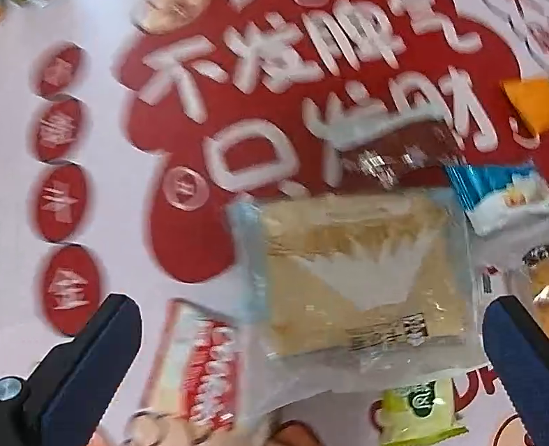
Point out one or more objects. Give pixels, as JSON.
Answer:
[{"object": "clear-wrapped bread pack", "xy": [361, 276]}]

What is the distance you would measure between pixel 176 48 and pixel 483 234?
273mm

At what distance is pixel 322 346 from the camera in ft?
0.67

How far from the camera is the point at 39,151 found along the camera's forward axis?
0.997 feet

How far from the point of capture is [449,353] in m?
0.20

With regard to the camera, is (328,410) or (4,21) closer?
(328,410)

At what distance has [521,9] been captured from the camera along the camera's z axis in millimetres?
324

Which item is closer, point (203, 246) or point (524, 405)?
point (524, 405)

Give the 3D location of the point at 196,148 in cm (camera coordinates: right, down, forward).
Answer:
(-5.5, -5.1, 29.2)

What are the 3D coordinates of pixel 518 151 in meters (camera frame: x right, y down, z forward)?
(0.176, -0.049, 0.272)

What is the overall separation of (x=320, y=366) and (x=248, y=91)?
20.1 centimetres

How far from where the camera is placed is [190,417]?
0.22 meters

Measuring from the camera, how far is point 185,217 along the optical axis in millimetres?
274

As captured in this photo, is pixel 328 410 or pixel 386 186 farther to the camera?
pixel 386 186

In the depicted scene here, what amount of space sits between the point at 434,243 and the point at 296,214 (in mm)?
80

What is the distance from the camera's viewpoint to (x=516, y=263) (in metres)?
0.21

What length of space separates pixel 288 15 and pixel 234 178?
158mm

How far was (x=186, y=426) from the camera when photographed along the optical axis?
0.23 metres
